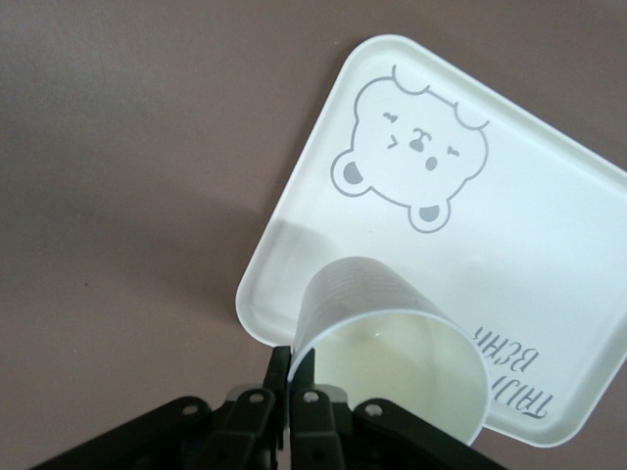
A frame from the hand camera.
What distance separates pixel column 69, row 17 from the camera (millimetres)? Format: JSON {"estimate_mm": 221}
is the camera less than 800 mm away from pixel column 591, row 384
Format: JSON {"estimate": true}
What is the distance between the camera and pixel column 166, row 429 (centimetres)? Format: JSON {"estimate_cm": 10.3}
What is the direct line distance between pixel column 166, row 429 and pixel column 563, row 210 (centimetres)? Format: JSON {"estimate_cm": 29.9}
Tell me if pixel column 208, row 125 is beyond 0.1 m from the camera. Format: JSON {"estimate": true}
